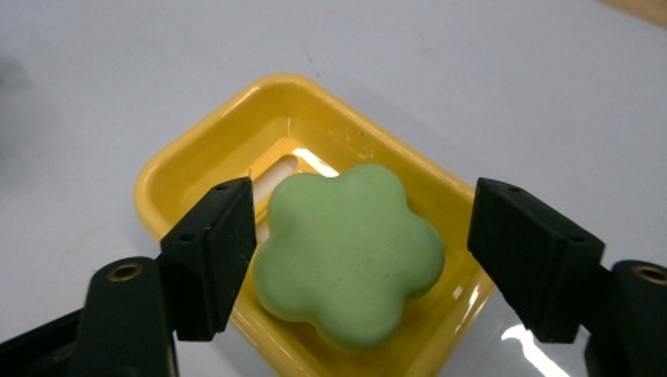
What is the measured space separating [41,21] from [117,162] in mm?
148

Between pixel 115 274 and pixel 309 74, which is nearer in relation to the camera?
pixel 115 274

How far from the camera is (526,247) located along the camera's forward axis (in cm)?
7.5

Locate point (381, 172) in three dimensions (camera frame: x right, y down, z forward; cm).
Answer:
(1.8, -0.6, 12.4)

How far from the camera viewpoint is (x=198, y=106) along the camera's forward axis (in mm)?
198

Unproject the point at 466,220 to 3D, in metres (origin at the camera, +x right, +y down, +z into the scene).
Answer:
(0.051, 0.012, 0.130)

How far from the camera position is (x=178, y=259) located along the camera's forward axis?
0.218 feet

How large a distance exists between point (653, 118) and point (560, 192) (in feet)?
0.26

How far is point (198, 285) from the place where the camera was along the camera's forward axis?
0.220ft

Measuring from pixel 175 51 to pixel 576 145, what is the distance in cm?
24.5

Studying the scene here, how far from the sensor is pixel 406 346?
0.370 ft

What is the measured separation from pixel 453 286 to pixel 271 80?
11.7cm

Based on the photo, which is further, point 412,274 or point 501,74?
point 501,74

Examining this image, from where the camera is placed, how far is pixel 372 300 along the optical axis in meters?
0.10

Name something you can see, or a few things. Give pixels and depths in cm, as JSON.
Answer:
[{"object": "yellow soap dish", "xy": [238, 128], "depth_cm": 15.6}, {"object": "green flower-shaped soap", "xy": [351, 253], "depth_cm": 10.8}]

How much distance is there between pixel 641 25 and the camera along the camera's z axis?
0.23 metres

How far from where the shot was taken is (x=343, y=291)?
0.339ft

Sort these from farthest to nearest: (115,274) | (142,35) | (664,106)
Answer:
(142,35) > (664,106) > (115,274)
